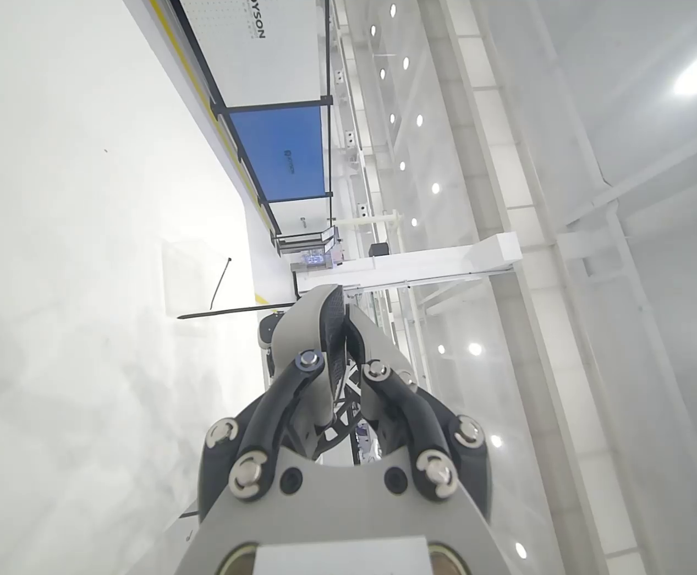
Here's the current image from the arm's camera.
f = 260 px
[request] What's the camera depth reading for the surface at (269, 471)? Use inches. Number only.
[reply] 2.2
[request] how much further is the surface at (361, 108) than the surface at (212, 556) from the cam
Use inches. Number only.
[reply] 204.5
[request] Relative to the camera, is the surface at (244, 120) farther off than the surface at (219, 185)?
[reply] yes
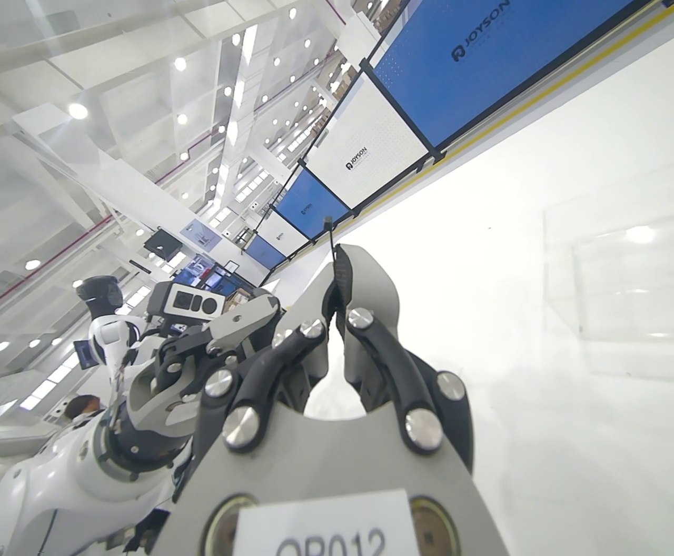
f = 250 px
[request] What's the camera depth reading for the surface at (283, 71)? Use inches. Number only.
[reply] 234.5
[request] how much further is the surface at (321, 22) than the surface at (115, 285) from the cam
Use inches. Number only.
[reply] 170.9
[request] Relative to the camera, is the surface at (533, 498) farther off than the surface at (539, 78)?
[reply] no
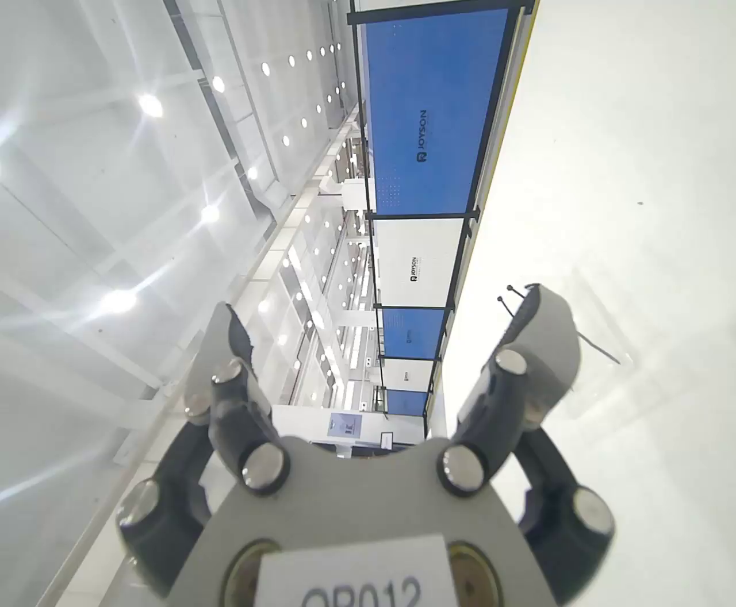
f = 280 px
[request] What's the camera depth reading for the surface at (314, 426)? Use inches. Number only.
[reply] 223.2
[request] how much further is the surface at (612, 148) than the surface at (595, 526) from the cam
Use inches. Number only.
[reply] 5.0
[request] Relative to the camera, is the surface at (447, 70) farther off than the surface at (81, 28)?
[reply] no
